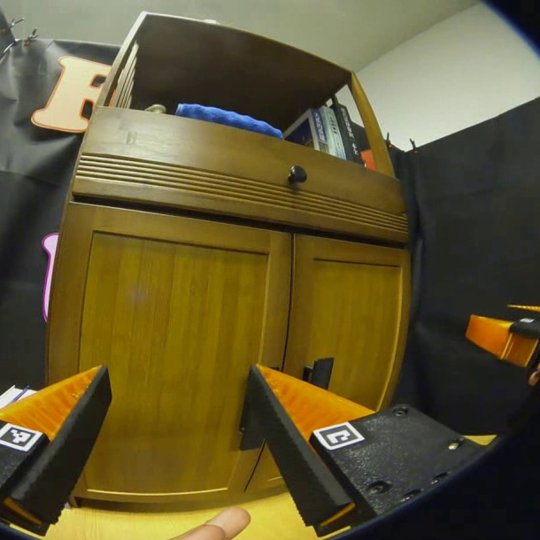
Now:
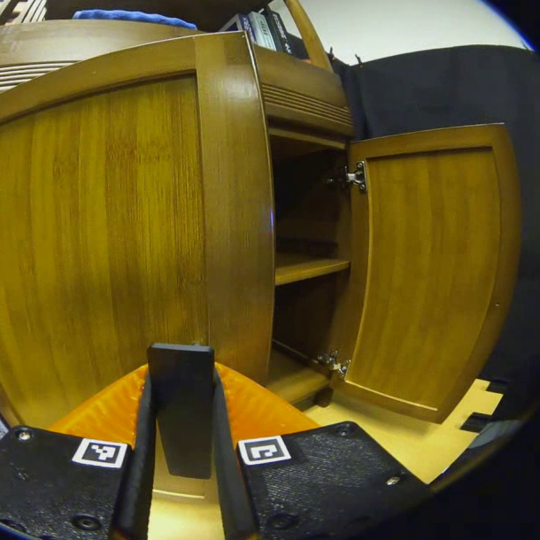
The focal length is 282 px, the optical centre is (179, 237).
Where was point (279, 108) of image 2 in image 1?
[345, 222]
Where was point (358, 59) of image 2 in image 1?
[412, 144]
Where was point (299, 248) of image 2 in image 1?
hidden
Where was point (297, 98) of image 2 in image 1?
[362, 210]
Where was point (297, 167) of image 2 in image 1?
hidden
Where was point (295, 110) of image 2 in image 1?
[359, 223]
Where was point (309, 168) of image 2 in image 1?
hidden
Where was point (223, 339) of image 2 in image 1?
hidden
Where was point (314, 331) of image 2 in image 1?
hidden
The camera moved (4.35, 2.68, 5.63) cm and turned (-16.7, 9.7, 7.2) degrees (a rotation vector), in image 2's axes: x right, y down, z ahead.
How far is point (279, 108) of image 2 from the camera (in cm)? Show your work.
Match in image 1: (345, 222)
Lens distortion: too large to triangulate
Estimated depth ≈ 30.9 cm
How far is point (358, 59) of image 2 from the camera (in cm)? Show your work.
Match in image 1: (412, 144)
Lens distortion: too large to triangulate
Estimated depth ≈ 84.5 cm
